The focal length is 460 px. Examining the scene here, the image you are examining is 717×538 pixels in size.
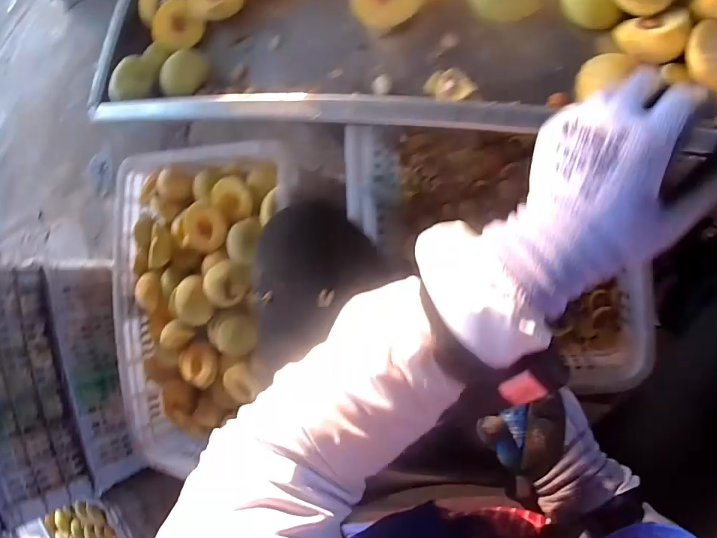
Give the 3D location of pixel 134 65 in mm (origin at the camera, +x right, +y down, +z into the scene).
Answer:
(-290, -235, 485)

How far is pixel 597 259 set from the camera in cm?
20.4

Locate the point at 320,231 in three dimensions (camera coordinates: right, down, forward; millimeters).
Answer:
(-38, -37, 464)

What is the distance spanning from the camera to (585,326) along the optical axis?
57.5cm

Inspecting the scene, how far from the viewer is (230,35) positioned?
478 mm

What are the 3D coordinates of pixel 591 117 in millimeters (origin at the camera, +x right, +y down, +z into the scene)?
(114, -75, 199)

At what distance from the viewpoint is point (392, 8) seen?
0.382 m

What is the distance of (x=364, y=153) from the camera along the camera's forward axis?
1.869ft

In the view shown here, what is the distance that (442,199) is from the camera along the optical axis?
2.196 feet

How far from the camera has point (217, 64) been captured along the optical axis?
47.8 centimetres

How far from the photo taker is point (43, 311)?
808 millimetres

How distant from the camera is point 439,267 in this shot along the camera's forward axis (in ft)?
0.802
